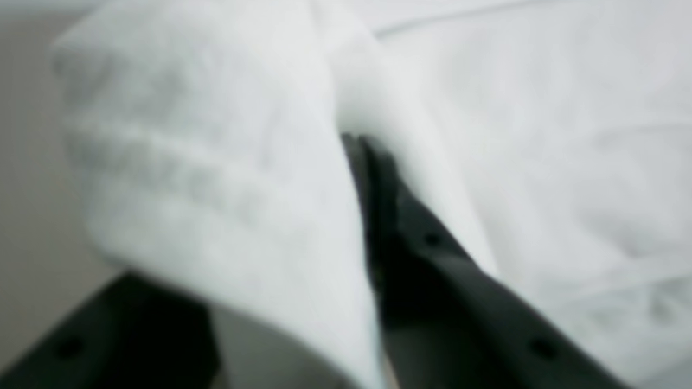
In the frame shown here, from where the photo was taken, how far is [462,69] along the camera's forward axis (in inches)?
7.07

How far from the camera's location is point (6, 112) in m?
0.126

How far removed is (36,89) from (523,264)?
176mm

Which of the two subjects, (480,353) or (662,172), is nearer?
(480,353)

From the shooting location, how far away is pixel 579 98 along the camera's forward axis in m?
0.196

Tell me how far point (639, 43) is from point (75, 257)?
229 millimetres

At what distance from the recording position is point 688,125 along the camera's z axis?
21.4 centimetres

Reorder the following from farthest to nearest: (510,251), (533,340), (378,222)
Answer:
(510,251) → (378,222) → (533,340)

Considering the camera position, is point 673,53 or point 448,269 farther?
point 673,53

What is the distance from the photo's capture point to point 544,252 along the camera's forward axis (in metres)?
0.189

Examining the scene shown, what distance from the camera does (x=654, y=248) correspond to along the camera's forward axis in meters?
0.208

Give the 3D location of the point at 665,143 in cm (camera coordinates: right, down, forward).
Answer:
(13.6, -2.2, 21.0)

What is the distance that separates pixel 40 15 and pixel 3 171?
4.7 centimetres

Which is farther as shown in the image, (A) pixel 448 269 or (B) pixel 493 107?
(B) pixel 493 107

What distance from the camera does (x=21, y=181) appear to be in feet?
0.411

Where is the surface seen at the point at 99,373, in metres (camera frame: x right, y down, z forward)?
(-0.032, 0.023, 0.058)

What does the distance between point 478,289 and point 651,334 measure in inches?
6.78

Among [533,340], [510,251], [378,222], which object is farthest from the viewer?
[510,251]

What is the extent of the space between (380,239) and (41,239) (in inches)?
3.79

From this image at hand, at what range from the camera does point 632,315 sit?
0.203 meters

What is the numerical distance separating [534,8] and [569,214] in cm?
8.4

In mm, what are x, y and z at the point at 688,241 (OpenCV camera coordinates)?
(148, 20, 213)

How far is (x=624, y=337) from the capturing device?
0.656 feet
